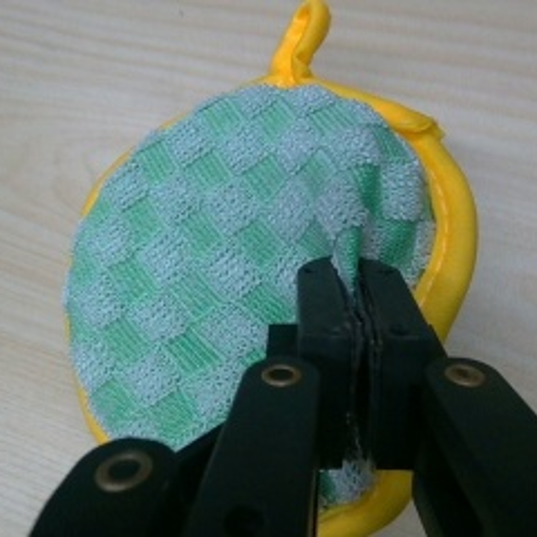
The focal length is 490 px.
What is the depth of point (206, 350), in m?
0.108
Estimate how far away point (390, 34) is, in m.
0.181
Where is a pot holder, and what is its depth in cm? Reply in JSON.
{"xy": [300, 173], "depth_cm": 11.8}
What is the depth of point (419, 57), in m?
0.178
